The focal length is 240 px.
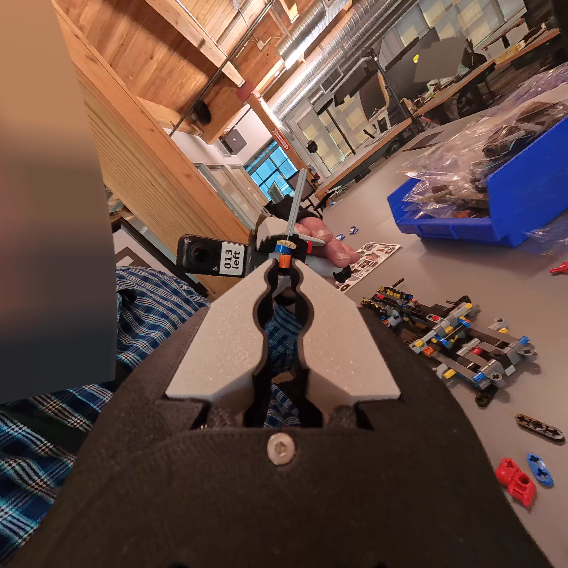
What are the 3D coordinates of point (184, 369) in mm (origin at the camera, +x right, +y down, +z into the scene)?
(-29, 25, 70)

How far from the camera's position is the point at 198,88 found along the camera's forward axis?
424.5cm

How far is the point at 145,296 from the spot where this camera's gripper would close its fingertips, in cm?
26.9

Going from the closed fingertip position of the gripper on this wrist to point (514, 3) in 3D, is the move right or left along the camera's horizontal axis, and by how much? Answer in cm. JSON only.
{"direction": "right", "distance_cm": 474.8}

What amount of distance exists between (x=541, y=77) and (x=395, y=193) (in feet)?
0.810

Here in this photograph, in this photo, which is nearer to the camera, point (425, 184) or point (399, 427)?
point (399, 427)

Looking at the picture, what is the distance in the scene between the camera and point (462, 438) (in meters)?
0.055

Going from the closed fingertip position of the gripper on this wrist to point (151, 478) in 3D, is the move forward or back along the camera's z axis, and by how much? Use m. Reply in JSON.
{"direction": "back", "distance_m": 0.107}

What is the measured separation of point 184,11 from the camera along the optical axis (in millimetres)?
2817

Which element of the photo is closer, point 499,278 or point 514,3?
point 499,278

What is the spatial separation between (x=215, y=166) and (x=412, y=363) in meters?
5.548

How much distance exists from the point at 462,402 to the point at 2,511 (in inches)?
13.28

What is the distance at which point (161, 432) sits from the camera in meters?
0.055

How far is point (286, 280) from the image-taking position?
18.8 cm

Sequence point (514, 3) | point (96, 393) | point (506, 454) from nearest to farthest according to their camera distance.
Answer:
1. point (506, 454)
2. point (96, 393)
3. point (514, 3)

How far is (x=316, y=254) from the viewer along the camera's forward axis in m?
0.257

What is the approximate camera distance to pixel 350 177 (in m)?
1.736

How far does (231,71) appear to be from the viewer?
382.5 centimetres

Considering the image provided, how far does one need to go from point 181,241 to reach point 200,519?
0.266m

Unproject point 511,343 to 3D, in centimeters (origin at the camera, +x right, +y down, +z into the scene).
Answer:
(18.8, 4.9, 19.7)

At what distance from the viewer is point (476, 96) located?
3.173 meters

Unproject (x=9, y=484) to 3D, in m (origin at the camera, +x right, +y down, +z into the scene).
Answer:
(-0.183, 0.134, 0.159)

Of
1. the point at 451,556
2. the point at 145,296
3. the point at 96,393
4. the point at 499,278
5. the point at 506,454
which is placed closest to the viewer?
the point at 451,556

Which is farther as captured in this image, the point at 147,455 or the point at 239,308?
the point at 239,308

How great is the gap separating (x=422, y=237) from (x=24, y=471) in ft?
1.873

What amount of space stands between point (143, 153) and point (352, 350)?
0.735 m

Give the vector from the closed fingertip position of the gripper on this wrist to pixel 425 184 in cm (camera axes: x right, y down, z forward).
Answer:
(24.5, -15.7, 26.1)
